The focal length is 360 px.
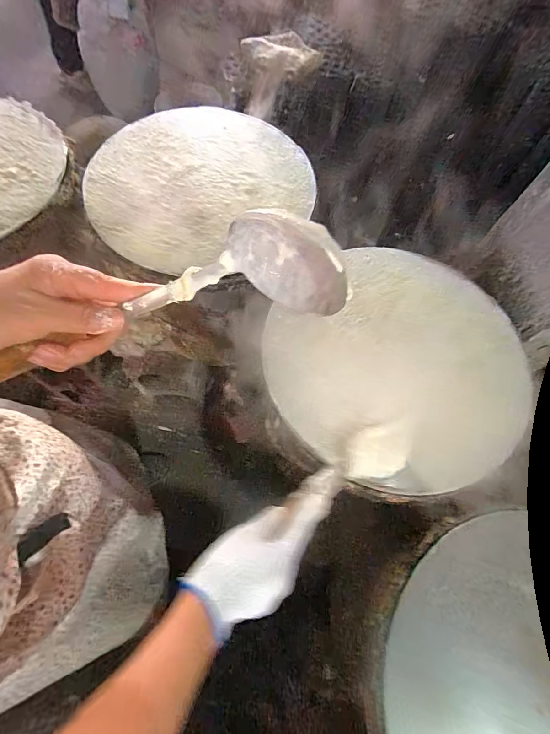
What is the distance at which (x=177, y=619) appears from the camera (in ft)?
1.088

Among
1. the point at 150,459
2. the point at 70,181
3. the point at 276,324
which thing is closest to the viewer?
the point at 276,324

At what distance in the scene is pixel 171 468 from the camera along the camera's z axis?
131.7 cm

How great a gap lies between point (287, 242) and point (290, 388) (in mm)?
272

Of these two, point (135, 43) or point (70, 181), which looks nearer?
point (70, 181)

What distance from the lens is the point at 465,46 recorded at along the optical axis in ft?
2.526

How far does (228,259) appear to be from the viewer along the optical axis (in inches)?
11.09

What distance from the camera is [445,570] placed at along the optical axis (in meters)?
0.436

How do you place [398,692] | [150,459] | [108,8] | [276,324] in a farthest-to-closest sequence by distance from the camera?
[108,8] > [150,459] > [276,324] > [398,692]

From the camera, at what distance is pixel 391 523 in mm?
469

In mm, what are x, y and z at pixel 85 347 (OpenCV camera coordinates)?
(-150, -15, 288)

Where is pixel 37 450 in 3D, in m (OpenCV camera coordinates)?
(-0.265, 0.093, 0.404)

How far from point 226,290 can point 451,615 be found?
53.2cm

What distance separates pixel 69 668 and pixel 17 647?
0.743 ft

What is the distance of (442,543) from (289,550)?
201 millimetres

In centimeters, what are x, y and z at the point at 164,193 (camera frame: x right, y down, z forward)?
(-18.9, -29.5, 62.5)

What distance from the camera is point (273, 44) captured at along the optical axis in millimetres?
775

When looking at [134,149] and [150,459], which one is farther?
[150,459]

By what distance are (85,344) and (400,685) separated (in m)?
0.470

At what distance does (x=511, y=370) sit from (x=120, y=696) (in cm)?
59.4

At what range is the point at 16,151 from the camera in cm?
64.7

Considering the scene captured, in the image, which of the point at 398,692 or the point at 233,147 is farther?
the point at 233,147

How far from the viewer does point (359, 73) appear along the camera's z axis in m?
0.795
